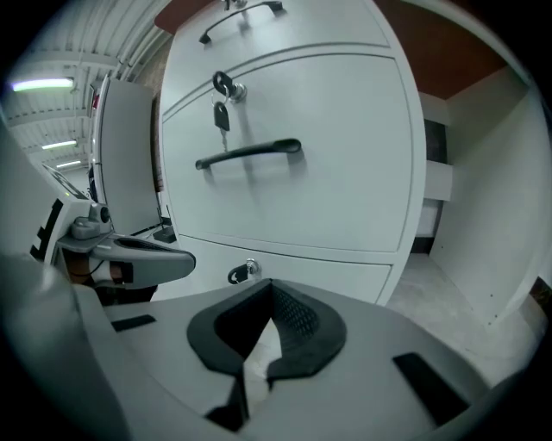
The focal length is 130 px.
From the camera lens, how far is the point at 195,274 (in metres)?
0.216

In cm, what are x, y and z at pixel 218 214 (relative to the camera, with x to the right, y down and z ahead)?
(-6.5, -0.3, 14.7)

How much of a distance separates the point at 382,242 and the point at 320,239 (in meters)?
0.056

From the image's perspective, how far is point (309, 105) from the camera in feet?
0.273

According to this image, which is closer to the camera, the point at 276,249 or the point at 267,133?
the point at 267,133

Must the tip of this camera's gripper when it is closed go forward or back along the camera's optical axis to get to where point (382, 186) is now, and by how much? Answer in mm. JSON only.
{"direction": "back", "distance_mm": 24}

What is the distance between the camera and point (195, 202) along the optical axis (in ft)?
0.516

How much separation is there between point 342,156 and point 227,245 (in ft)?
0.512

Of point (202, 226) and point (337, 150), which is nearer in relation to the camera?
point (337, 150)

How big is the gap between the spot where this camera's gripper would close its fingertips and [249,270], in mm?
52

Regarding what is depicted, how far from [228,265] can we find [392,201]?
195 mm

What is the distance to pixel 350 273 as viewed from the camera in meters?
0.111

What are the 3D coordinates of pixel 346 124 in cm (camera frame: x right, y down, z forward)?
(5.4, -7.0, 7.9)

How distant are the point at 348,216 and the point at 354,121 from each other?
75mm

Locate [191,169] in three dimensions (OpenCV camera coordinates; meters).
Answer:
(-0.104, -0.060, 0.144)

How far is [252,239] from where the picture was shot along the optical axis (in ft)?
0.458

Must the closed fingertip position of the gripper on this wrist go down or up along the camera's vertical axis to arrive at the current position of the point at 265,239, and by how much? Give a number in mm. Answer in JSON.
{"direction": "up", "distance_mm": 30}

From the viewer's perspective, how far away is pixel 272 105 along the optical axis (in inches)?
3.62

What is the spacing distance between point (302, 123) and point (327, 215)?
0.078 meters

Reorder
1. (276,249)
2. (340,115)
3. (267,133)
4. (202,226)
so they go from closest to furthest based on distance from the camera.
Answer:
(340,115) < (267,133) < (276,249) < (202,226)

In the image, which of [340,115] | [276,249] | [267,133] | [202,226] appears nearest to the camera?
[340,115]

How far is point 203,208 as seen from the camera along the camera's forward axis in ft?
0.505

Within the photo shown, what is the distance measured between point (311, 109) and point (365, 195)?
0.263 ft

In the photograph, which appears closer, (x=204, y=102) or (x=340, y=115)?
(x=340, y=115)

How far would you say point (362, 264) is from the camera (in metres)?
0.105

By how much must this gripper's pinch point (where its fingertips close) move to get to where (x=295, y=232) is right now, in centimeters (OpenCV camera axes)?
(2.7, -3.9, 1.3)

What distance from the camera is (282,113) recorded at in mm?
92
